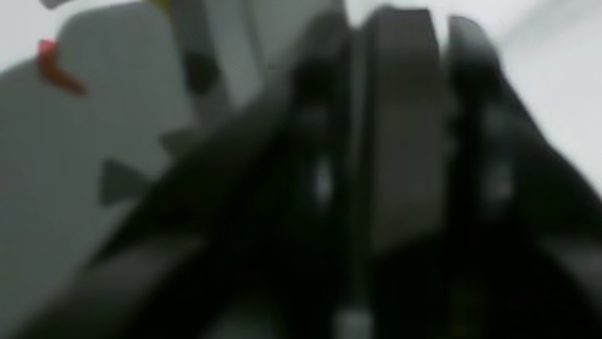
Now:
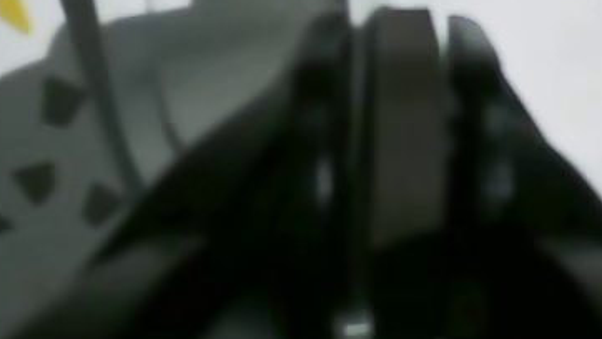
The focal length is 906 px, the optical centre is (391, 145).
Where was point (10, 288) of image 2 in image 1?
hidden
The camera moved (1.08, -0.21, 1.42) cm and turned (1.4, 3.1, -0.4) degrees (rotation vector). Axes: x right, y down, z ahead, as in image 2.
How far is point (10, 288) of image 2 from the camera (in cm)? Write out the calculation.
In image 1: hidden, so can't triangulate
Estimated depth: about 14.7 cm
